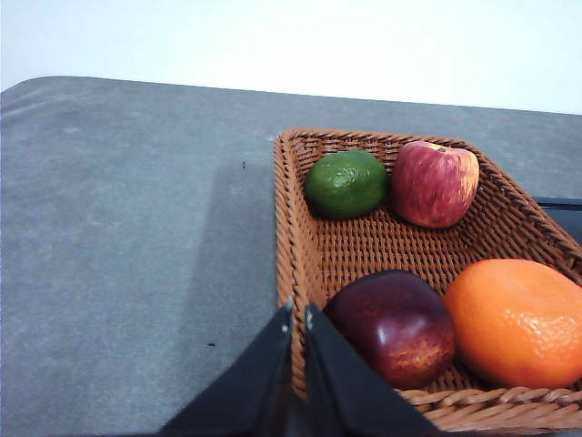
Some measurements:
### how far away is the red apple from the camera in this shot
[m] Format: JSON
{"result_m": 0.330}

### At what distance from the camera does the spot at pixel 428,266 appear in m? Format: JSON
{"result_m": 0.324}

### Point to a green lime-like fruit, then give the depth in m. Format: JSON
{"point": [346, 185], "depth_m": 0.335}

### Tell me the distance from the viewpoint to the orange. [m] Format: JSON
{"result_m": 0.206}

### How far does the spot at pixel 155,147 sit from the spot at pixel 482,44 in m? Format: JSON
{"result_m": 0.543}

### Give a pixel on a dark purple fruit, and its distance along the optical axis in m. Format: JSON
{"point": [393, 328], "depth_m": 0.192}

